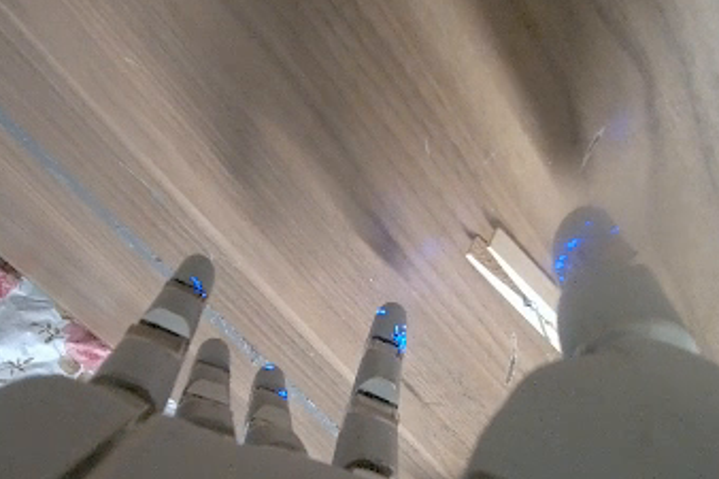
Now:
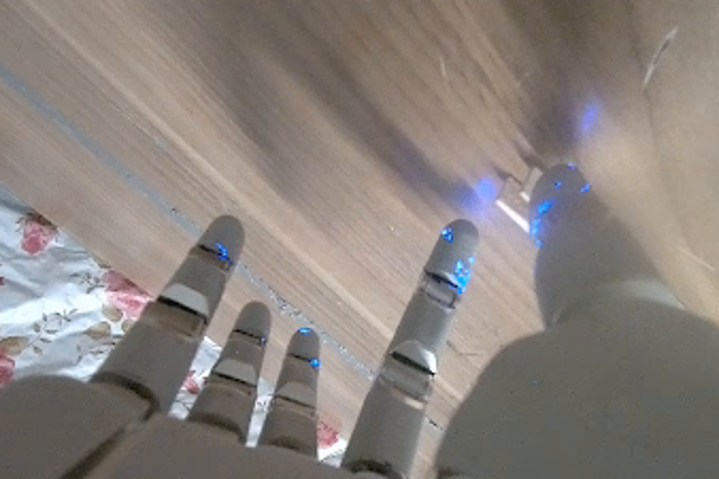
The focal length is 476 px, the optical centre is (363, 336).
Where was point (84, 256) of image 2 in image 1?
[46, 306]
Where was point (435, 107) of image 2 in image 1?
[418, 176]
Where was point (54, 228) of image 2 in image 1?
[19, 277]
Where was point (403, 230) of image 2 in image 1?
[381, 283]
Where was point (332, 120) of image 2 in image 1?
[328, 182]
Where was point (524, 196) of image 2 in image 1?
[491, 251]
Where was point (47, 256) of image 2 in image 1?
[8, 304]
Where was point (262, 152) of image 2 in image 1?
[258, 207]
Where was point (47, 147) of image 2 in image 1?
[35, 195]
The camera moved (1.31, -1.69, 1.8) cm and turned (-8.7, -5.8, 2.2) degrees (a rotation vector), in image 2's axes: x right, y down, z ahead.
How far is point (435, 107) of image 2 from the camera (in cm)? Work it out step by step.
Match in image 1: (418, 176)
Lens distortion: small, but non-square pixels can throw off triangulation
Estimated depth ≈ 14.3 cm
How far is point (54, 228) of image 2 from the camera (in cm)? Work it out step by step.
Match in image 1: (19, 277)
Lens distortion: small, but non-square pixels can throw off triangulation
Estimated depth ≈ 50.0 cm
